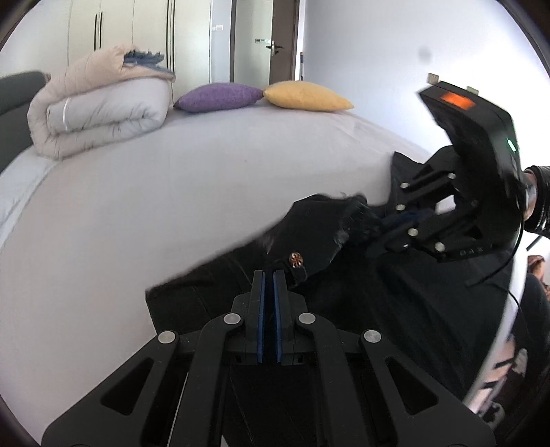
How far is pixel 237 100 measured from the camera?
92.1 cm

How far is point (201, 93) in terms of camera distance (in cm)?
86.9

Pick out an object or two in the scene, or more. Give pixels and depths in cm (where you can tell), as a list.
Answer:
- copper button [295,259]
- purple cushion [220,96]: 88.9 cm
- rolled duvet [100,102]
- bed [171,192]
- yellow cushion [305,96]: 89.5 cm

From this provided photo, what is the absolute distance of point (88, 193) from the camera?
39.5cm

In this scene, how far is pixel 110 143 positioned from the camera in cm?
67.6

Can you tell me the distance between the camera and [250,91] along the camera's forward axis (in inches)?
36.43
